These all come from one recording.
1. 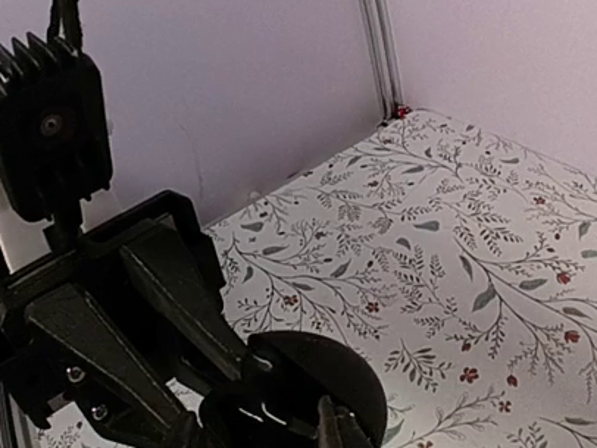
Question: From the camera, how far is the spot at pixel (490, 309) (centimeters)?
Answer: 46.7 cm.

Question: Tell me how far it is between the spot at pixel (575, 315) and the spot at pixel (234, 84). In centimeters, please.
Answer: 52.8 cm.

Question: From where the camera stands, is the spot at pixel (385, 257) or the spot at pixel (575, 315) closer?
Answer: The spot at pixel (575, 315).

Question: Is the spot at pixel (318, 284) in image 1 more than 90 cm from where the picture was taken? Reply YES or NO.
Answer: NO.

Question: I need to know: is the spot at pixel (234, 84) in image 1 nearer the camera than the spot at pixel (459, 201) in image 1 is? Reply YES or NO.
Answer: NO.

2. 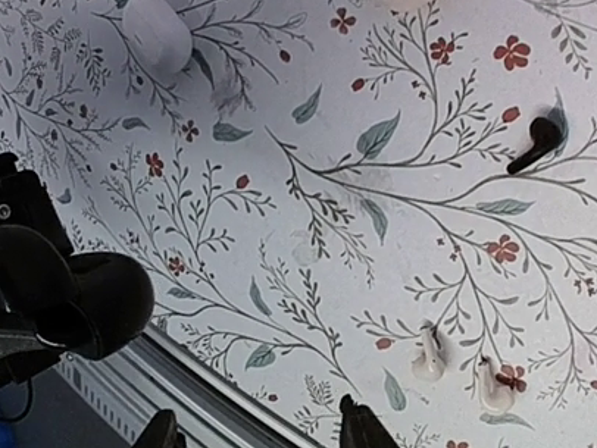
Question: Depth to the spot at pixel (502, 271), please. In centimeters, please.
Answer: 24.3 cm.

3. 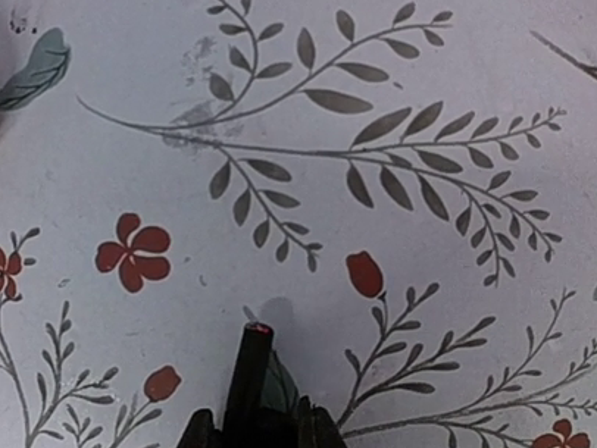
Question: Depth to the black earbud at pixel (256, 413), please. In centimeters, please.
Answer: 9.8 cm.

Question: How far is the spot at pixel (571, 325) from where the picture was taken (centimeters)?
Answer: 9.6 cm.

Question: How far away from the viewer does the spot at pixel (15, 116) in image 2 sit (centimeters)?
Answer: 46.0 cm.

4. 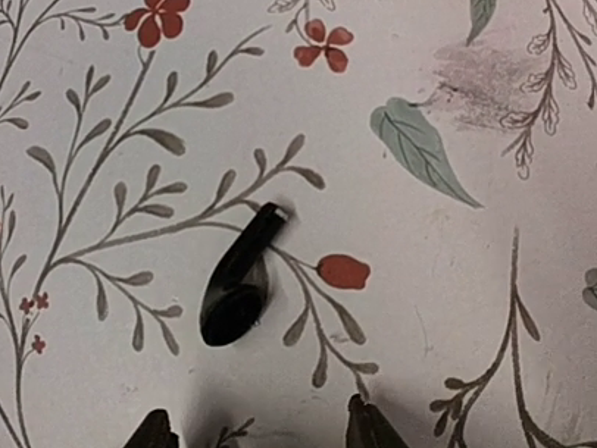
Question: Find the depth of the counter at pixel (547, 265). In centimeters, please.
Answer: 10.5 cm.

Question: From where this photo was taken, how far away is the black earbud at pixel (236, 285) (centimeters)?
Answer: 10.8 cm.

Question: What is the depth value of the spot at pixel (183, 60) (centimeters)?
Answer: 11.9 cm.

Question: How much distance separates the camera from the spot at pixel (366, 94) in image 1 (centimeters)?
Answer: 82.8 cm.

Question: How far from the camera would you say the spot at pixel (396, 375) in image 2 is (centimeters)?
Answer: 28.9 cm.

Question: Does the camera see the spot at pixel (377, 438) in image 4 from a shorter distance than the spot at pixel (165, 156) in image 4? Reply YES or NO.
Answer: YES.

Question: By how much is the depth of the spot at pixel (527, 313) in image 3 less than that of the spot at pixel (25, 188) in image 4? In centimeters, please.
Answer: 2.0 cm.

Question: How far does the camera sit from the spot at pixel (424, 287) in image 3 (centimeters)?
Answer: 9.8 cm.

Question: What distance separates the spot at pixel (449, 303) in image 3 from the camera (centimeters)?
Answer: 9.8 cm.

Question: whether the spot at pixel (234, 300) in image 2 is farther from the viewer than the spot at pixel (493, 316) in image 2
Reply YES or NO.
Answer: YES.

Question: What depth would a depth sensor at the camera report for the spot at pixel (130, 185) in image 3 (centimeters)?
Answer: 10.2 cm.

